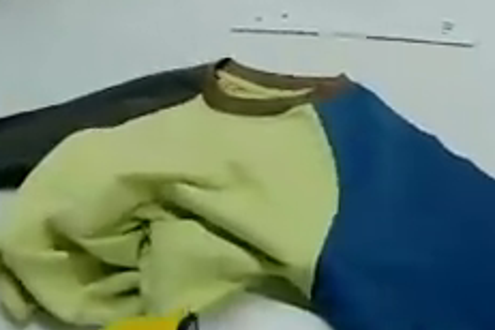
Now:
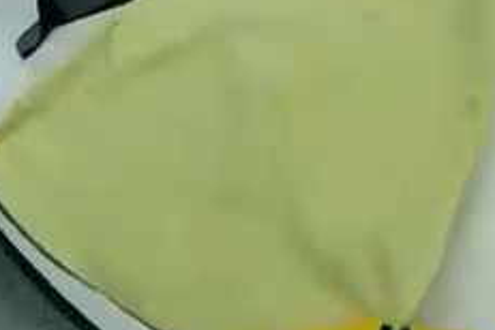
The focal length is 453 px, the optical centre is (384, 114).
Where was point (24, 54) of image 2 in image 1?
out of view
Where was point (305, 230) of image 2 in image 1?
out of view
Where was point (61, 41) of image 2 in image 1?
out of view
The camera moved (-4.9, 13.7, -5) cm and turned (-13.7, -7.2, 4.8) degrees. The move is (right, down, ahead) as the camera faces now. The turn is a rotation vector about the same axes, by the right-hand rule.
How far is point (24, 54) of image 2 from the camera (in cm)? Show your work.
Match in image 1: out of view, so can't triangulate
Depth ≈ 40.0 cm
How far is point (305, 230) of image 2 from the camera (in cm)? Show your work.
Match in image 1: out of view, so can't triangulate
Depth ≈ 16.7 cm
